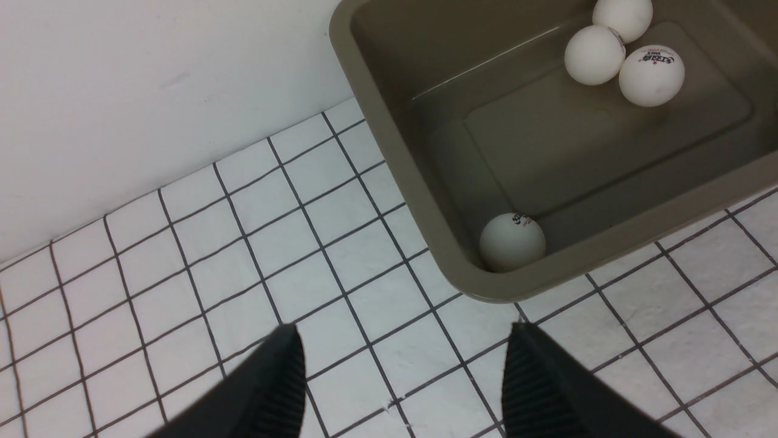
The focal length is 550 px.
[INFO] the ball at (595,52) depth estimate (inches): 14.9
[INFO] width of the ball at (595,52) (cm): 4.0
